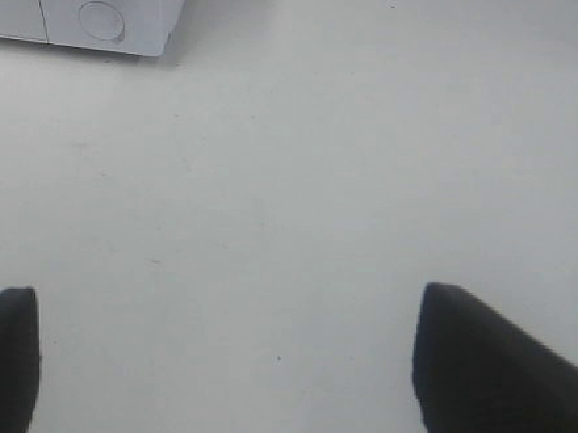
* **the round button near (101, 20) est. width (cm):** 3.4
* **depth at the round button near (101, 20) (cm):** 50.0
